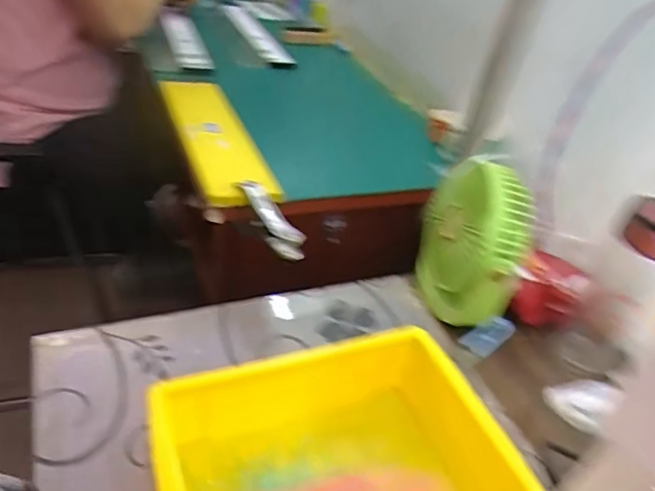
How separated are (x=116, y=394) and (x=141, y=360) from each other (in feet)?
0.135

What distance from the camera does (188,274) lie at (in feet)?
5.405

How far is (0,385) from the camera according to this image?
1.259 m

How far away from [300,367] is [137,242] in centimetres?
78.9

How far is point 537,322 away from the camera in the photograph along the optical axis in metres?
0.590

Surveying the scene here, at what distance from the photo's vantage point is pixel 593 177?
57.4cm

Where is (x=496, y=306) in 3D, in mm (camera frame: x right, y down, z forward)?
(181, 65, 547)

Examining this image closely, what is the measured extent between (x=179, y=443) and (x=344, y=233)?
0.374 m

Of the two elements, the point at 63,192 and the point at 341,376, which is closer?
the point at 341,376

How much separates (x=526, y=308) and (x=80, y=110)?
94.2 cm

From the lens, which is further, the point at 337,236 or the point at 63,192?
the point at 63,192

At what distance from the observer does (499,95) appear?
0.665m

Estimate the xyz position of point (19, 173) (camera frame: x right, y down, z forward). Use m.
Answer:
(-0.548, -0.127, 0.932)

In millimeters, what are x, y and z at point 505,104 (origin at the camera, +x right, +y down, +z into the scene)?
(233, -183, 672)

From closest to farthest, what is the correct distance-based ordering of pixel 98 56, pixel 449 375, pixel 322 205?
1. pixel 449 375
2. pixel 322 205
3. pixel 98 56

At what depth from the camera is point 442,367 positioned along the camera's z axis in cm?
47.8

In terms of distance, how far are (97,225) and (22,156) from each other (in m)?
0.199

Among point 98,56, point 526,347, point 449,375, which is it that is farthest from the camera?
point 98,56

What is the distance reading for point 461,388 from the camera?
1.597 ft

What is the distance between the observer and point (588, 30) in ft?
1.985

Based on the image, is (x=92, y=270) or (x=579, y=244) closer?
(x=579, y=244)

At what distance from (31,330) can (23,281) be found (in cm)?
24.7

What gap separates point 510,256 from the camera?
1.682ft
